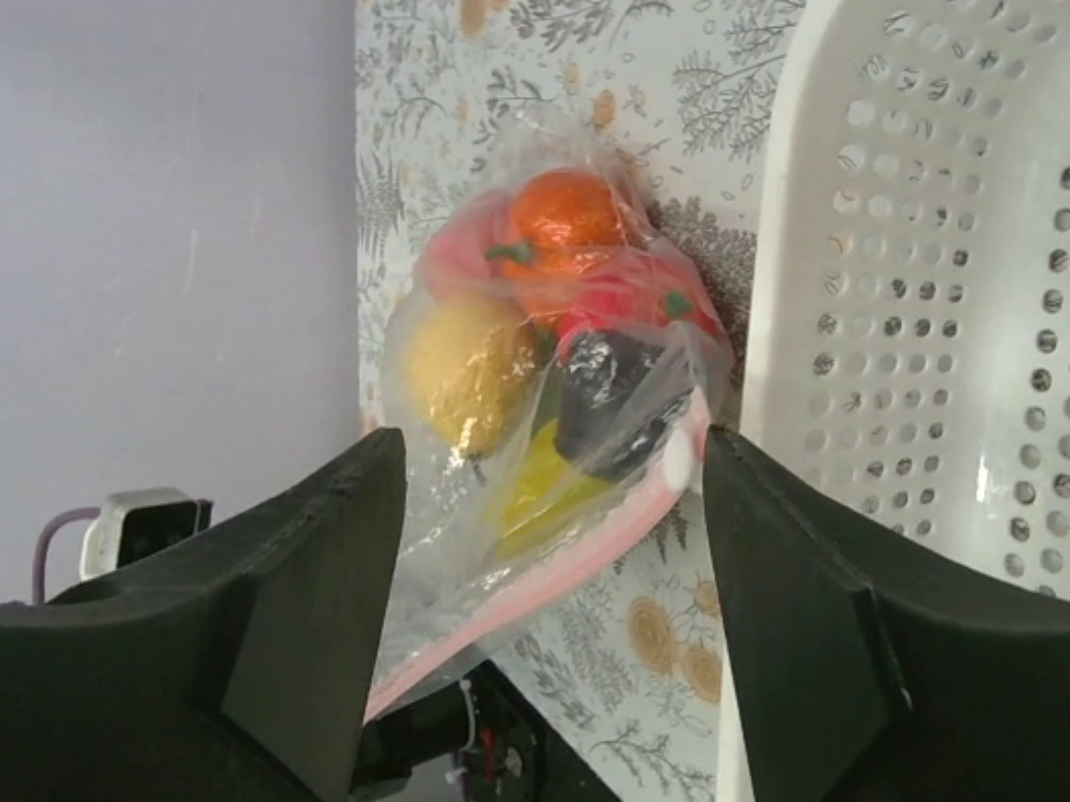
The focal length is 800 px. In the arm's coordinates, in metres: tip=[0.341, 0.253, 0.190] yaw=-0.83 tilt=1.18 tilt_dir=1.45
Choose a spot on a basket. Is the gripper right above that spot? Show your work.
Basket: at (977, 356)
Spot straight below the gripper: (1036, 380)
Gap right in the image ≈ -0.015 m
Gap up in the image ≈ 0.006 m
Image right, in the arm's axes = (cos(yaw), sin(yaw)) = (cos(-0.83), sin(-0.83)) = (0.675, -0.738)
Image up, in the arm's axes = (-sin(yaw), cos(yaw)) = (0.738, 0.675)
Move = gap right * image right + gap up * image up = -0.015 * (0.675, -0.738) + 0.006 * (0.738, 0.675) = (-0.006, 0.015) m
New position = tip + move = (0.341, 0.253) + (-0.006, 0.015) = (0.335, 0.268) m
Distance to move = sqrt((-0.006)^2 + 0.015^2) = 0.016 m
Lined up (within 0.02 m)? 0.016 < 0.02, so yes
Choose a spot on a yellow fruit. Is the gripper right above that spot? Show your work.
Yellow fruit: at (472, 360)
Spot straight below the gripper: (1036, 380)
Gap right in the image ≈ -0.221 m
Gap up in the image ≈ -0.011 m (measured in the arm's xy plane; from this camera angle, the point appears above the landing spot)
Image right, in the arm's axes = (cos(yaw), sin(yaw)) = (cos(-0.83), sin(-0.83)) = (0.675, -0.738)
Image up, in the arm's axes = (-sin(yaw), cos(yaw)) = (0.738, 0.675)
Move = gap right * image right + gap up * image up = -0.221 * (0.675, -0.738) + (-0.011) * (0.738, 0.675) = (-0.157, 0.156) m
New position = tip + move = (0.341, 0.253) + (-0.157, 0.156) = (0.184, 0.409) m
Distance to move = sqrt((-0.157)^2 + 0.156^2) = 0.221 m
Lined up (within 0.02 m)? 0.221 >= 0.02, so no
